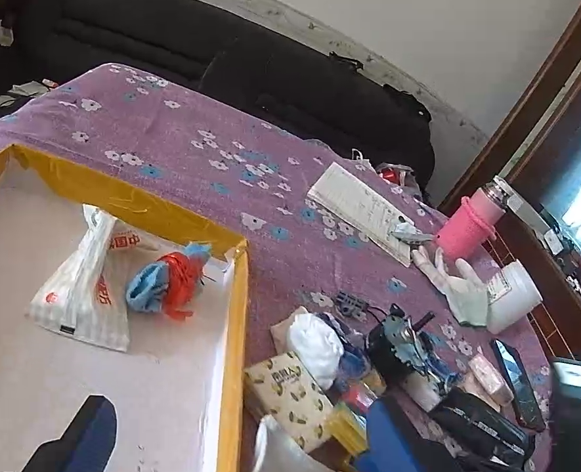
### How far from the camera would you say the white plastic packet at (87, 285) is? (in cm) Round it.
Estimated at 24 centimetres.

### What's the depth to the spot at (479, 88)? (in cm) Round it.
I'd say 180 centimetres.

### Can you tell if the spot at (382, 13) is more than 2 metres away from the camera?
No

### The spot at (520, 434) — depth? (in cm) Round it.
Its depth is about 33 centimetres.

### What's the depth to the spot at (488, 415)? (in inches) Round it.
Looks like 14 inches.

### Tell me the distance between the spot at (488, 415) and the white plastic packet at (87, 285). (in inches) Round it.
The distance is about 15 inches.

